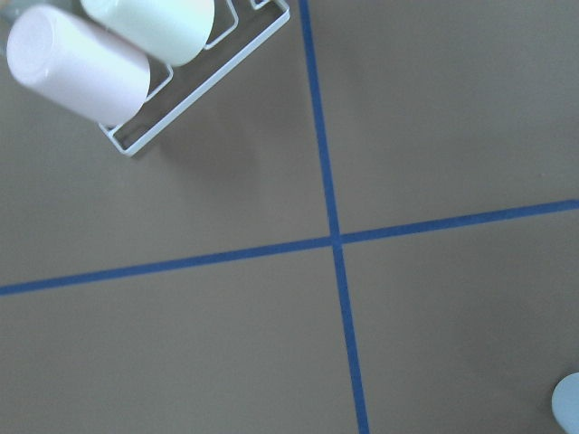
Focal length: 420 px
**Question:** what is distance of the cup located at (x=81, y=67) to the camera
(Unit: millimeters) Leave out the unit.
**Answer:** 317

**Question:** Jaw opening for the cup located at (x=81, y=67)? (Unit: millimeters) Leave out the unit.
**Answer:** 67

